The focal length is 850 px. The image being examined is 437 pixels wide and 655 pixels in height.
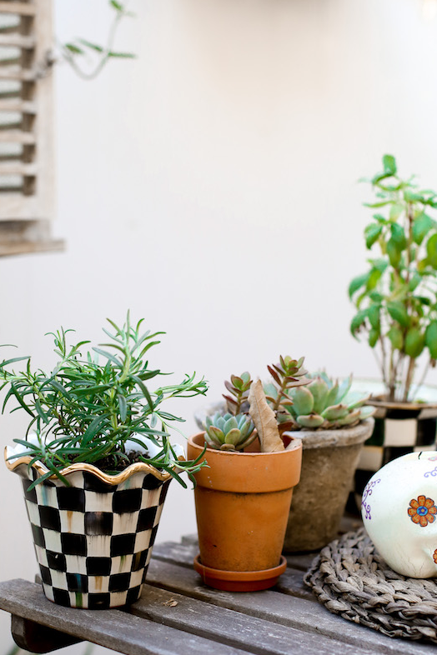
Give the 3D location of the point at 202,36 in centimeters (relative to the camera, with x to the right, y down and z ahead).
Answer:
(-4, -70, 204)

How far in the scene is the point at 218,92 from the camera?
208cm

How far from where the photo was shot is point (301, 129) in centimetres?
231

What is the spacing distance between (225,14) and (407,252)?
1.03m

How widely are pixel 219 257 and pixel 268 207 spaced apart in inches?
9.0

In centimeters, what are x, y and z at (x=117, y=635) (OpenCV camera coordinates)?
(-10, 31, 85)

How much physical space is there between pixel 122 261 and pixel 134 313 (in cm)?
12

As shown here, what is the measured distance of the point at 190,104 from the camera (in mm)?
2015

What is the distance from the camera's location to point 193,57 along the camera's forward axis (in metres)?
2.02

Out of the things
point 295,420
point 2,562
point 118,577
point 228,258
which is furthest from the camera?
point 228,258

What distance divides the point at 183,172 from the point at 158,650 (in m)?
1.37

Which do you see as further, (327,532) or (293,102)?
(293,102)

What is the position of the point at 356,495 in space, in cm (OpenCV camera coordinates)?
(21, 25, 129)

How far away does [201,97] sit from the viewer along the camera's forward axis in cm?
204

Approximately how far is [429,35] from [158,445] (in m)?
2.24

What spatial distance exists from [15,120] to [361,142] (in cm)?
144

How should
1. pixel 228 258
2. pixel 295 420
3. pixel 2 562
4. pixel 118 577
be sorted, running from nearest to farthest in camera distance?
pixel 118 577 → pixel 295 420 → pixel 2 562 → pixel 228 258

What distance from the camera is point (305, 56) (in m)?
2.31

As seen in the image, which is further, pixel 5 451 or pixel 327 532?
pixel 327 532

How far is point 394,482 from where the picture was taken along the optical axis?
959mm

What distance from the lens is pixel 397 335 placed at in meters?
1.33

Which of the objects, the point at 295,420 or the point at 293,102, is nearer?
the point at 295,420

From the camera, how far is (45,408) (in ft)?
3.06
